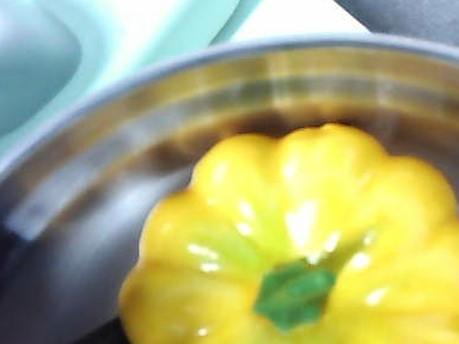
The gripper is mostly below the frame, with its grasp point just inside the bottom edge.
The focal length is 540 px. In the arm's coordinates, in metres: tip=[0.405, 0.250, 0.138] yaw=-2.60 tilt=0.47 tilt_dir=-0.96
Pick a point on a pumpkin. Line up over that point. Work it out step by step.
Pumpkin: pixel (306, 302)
Where the gripper would land: (307, 329)
Error right in the picture ≈ 0.000 m
Error up in the picture ≈ 0.007 m
Picture right, in the arm's axes = (cos(yaw), sin(yaw)) = (cos(-2.60), sin(-2.60)) = (-0.857, -0.516)
Picture up, in the arm's axes = (-sin(yaw), cos(yaw)) = (0.516, -0.857)
Move = error right × picture right + error up × picture up = 0.000 × (-0.857, -0.516) + 0.007 × (0.516, -0.857) = (0.004, -0.006) m
New position = tip + move = (0.405, 0.250) + (0.004, -0.006) = (0.409, 0.244) m
Distance to move = √(0.004² + (-0.006)²) = 0.007 m
Lined up to begin with (within 0.02 m)? 0.007 < 0.02, so yes
